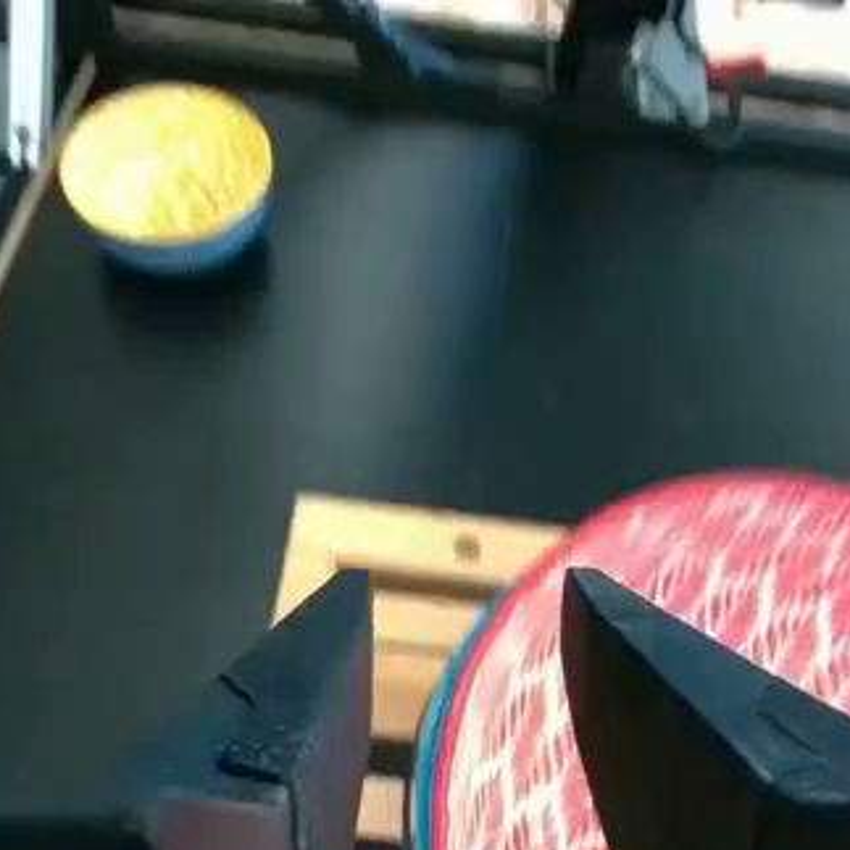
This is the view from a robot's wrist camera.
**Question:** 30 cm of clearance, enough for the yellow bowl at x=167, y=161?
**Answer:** yes

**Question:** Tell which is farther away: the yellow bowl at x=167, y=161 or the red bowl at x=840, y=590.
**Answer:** yellow bowl

